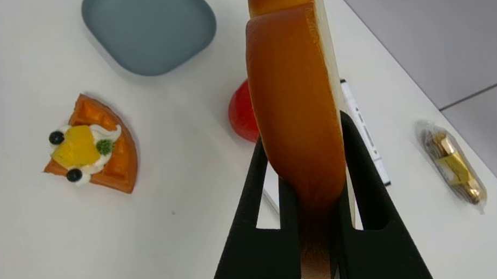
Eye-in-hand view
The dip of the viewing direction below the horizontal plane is 70°.
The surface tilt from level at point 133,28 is 4°.
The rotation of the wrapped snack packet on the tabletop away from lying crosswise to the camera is 61°.
